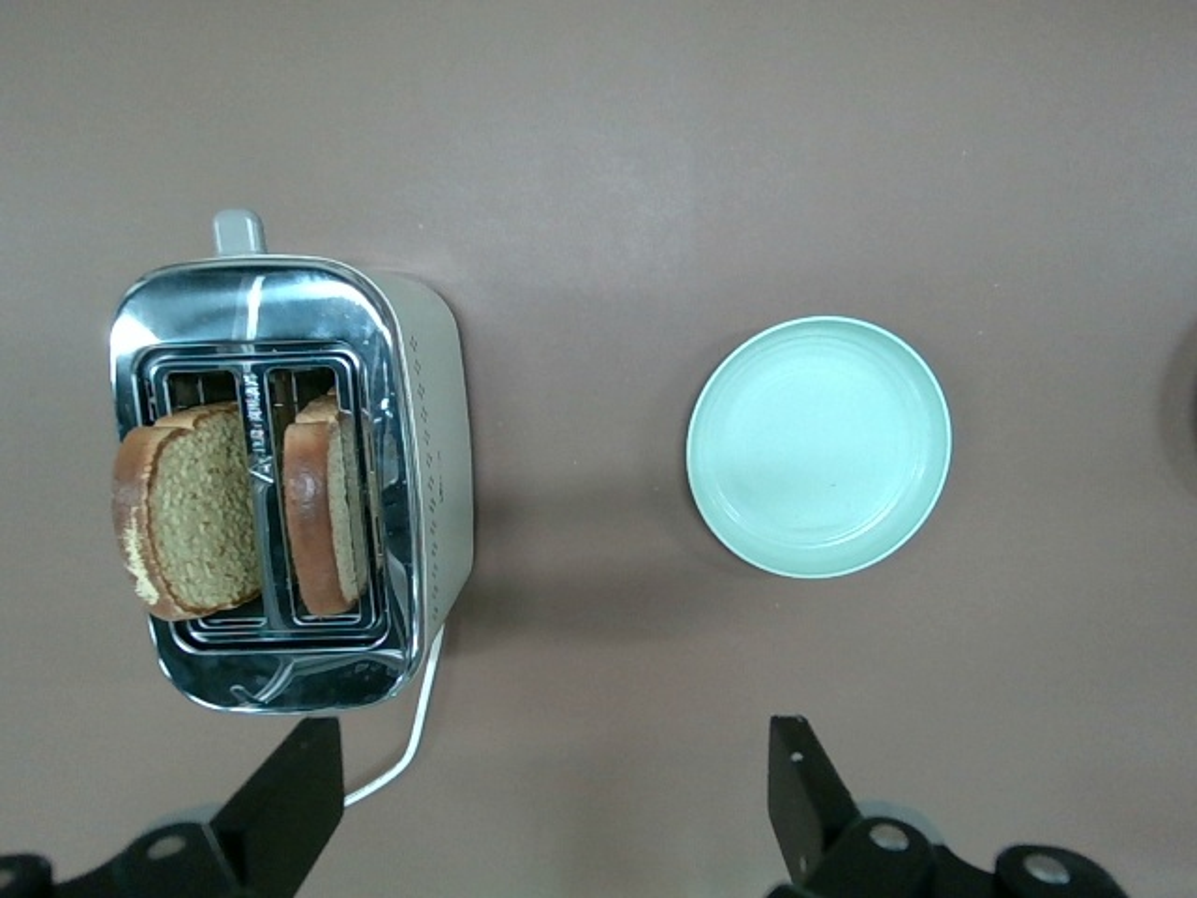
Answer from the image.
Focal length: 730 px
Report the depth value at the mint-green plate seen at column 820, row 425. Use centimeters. The camera is 55.4 cm from the mint-green plate seen at column 820, row 425.
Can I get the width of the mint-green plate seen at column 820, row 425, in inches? Approximately 7.8 in.
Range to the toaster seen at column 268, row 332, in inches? About 14.3 in.
